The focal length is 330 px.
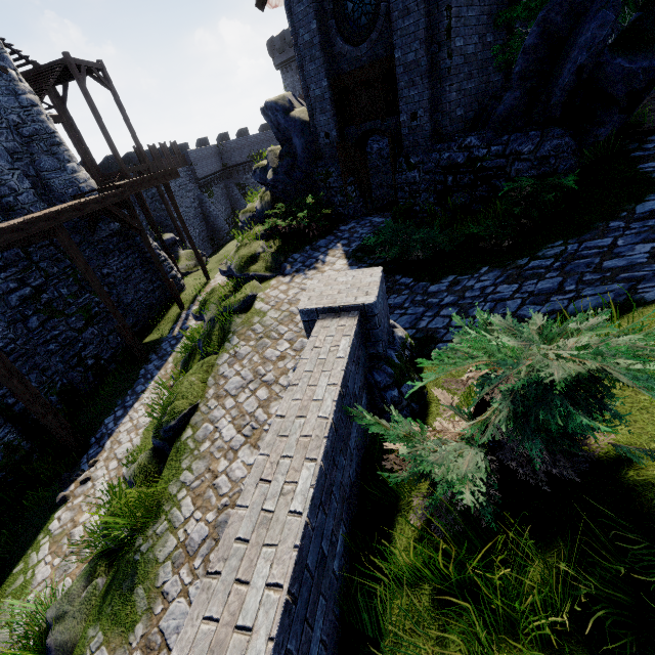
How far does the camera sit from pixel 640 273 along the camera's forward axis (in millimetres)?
3850

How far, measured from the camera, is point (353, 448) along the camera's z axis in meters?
3.17

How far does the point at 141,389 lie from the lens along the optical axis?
11.4 m

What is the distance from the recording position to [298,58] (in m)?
11.6

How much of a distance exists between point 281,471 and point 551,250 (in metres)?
5.66

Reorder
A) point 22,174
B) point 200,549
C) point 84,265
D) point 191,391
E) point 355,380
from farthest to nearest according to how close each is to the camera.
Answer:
point 22,174
point 84,265
point 191,391
point 200,549
point 355,380

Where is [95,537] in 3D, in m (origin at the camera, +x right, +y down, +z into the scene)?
(-4.23, 3.84, 5.98)

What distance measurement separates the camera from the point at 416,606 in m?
2.14

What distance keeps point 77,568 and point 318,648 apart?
713 centimetres

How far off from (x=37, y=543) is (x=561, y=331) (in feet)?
34.2

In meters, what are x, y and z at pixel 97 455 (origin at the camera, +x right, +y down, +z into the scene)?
(-6.36, 3.56, 9.07)

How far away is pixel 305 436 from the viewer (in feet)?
8.17

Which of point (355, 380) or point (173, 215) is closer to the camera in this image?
point (355, 380)

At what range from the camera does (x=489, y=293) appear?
5484 millimetres

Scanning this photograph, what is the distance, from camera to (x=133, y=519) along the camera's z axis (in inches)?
227

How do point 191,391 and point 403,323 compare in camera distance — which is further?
point 191,391

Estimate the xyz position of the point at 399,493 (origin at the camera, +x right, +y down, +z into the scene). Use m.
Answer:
(0.67, 1.53, 3.02)

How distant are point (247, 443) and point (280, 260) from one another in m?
6.99

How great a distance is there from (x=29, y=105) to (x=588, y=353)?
19.2 m

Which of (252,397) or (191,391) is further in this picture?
(191,391)

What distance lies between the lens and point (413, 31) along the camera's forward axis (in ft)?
27.3

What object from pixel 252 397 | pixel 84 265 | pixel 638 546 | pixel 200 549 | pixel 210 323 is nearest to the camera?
pixel 638 546

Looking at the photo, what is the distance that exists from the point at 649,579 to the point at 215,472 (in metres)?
5.98
